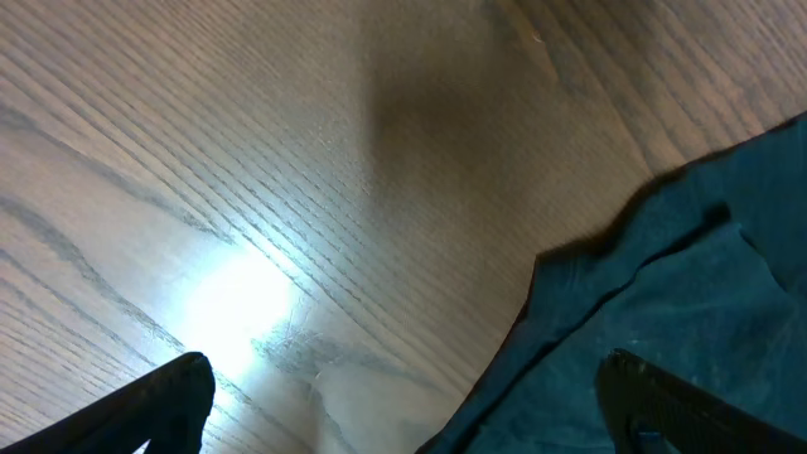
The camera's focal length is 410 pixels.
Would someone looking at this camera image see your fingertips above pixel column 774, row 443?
Yes
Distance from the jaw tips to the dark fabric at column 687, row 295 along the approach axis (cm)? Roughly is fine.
14 cm
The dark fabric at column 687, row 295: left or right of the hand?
Right
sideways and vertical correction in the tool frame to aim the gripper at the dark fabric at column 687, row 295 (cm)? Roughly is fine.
Right: 18 cm, then down: 8 cm
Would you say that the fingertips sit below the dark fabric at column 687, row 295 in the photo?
Yes
